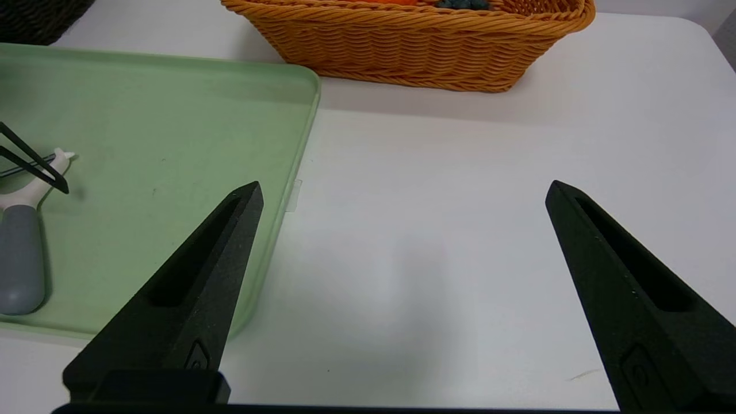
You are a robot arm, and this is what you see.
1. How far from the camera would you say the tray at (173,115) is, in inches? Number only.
13.4
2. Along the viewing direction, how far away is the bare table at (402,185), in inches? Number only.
11.6
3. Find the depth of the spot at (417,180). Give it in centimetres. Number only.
29.7
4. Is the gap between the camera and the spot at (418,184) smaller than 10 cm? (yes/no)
No
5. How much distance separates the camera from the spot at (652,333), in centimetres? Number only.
7.3
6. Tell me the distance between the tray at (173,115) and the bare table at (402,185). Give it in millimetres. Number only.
220
